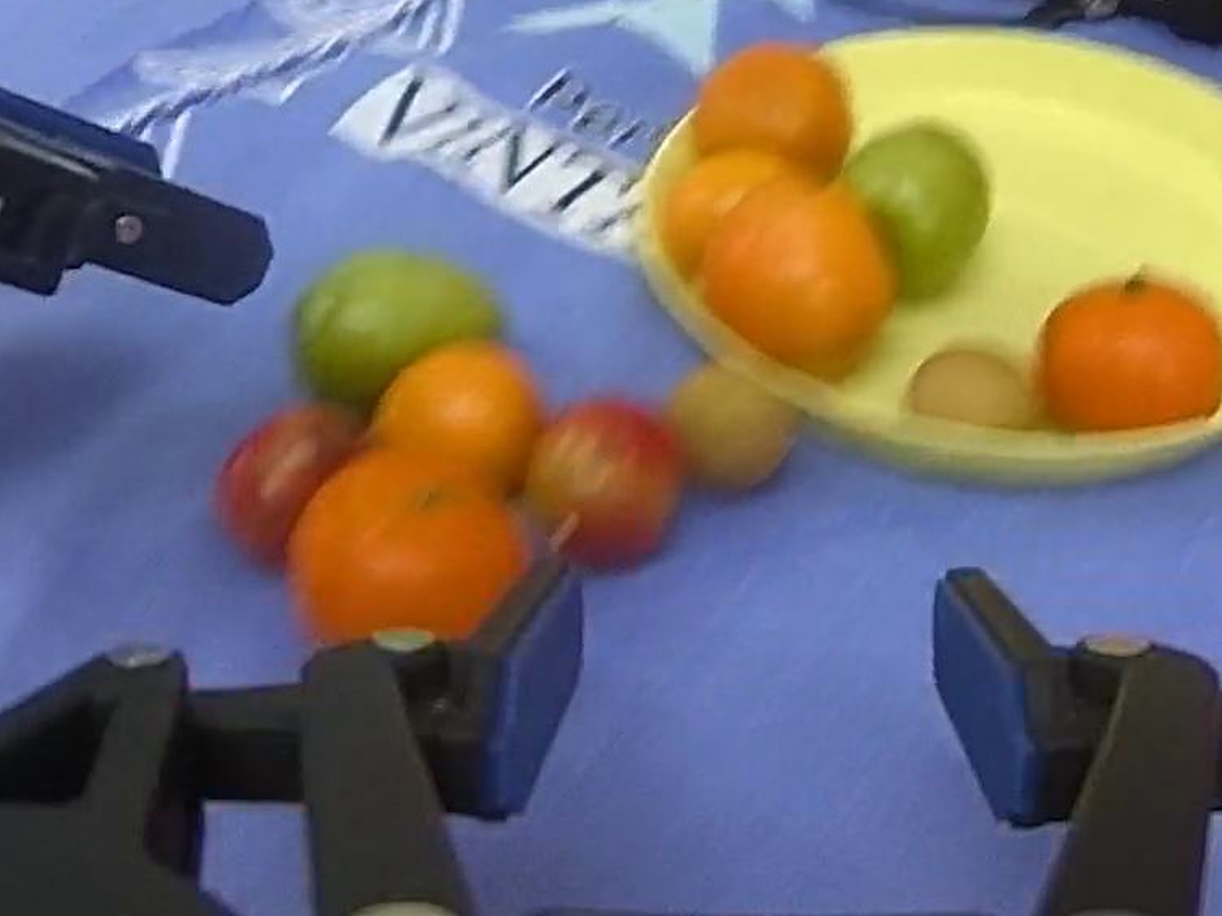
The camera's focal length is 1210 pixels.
Input: I need the yellow plate at column 1122, row 161 at the green fruit at column 384, row 306. Do I move it left or right in the picture?
Output: left
Input: As seen in the frame, should the green fruit at column 384, row 306 be carried up or down to reach the yellow plate at column 1122, row 161?
Output: up
